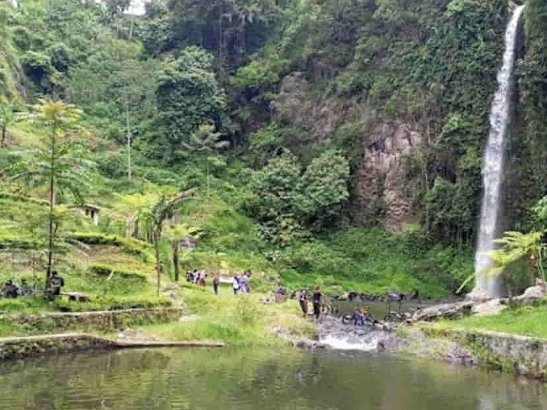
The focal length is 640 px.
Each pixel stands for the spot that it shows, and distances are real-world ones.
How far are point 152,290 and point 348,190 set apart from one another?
22499 millimetres

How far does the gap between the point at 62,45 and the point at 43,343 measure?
47107mm

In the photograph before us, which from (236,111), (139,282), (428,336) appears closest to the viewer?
(428,336)

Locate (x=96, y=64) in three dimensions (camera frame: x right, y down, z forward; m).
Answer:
(-15.74, -12.54, 57.29)

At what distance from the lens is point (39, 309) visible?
56.2 ft

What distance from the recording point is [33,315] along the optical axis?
649 inches

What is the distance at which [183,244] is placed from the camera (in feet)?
120

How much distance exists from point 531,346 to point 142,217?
17.6 meters

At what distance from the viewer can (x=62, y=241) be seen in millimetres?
18906

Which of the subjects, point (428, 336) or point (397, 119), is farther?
point (397, 119)

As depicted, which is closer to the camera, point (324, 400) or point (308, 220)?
point (324, 400)

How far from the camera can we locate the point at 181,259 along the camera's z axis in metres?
32.8

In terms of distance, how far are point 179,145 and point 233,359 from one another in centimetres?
3516

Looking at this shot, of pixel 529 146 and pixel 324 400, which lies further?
pixel 529 146

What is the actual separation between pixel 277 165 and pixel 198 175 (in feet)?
20.3

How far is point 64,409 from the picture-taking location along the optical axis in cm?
1011

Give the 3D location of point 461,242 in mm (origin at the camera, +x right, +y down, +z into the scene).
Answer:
(10915, 2198, 37129)

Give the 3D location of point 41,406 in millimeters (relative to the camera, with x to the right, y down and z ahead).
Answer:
(-3670, 3184, 10229)

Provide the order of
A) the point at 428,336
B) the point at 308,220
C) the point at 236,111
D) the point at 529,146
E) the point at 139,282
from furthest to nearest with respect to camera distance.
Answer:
the point at 236,111, the point at 308,220, the point at 529,146, the point at 139,282, the point at 428,336

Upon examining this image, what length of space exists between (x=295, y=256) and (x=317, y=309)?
15.1m

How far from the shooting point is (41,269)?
22322mm

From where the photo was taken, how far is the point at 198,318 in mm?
20099

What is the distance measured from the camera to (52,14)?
2441 inches
